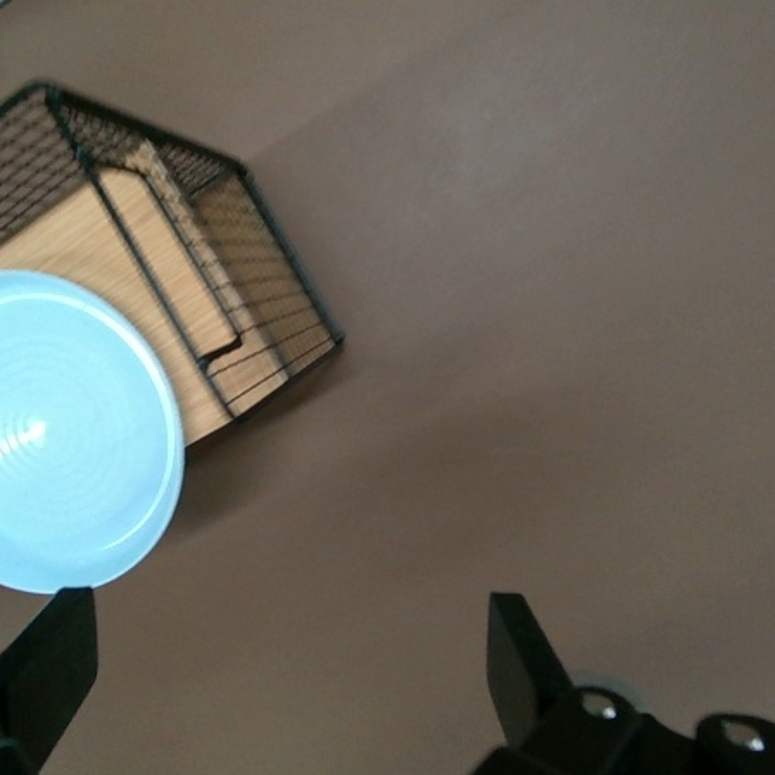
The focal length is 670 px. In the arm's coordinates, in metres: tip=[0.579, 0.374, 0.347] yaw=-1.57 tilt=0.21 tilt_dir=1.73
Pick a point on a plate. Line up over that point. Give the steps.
Plate: at (33, 437)
Spot straight below the gripper: (418, 372)
Error right in the image ≈ -0.213 m
Error up in the image ≈ -0.016 m
Image right, in the arm's axes = (cos(yaw), sin(yaw)) = (cos(-1.57), sin(-1.57)) = (0.001, -1.000)
Image up, in the arm's axes = (-sin(yaw), cos(yaw)) = (1.000, 0.001)
Move = error right × image right + error up × image up = -0.213 × (0.001, -1.000) + (-0.016) × (1.000, 0.001) = (-0.016, 0.213) m
Target = tip + move = (0.579, 0.374) + (-0.016, 0.213) = (0.563, 0.587) m
Length of the move = √((-0.016)² + 0.213²) = 0.214 m
Lined up before the move (within 0.02 m)? 0.214 ≥ 0.02, so no
